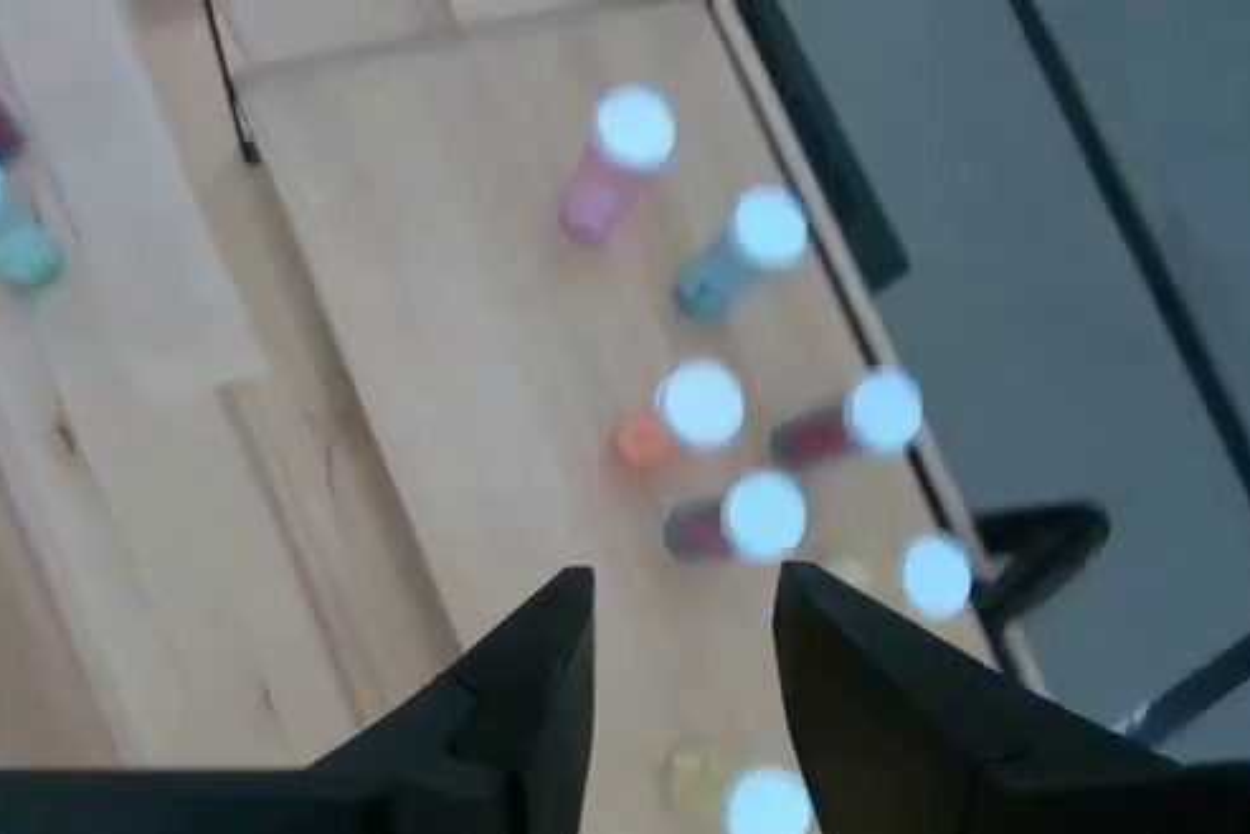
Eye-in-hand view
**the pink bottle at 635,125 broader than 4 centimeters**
No.

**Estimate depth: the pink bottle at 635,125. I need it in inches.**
10.3 inches.

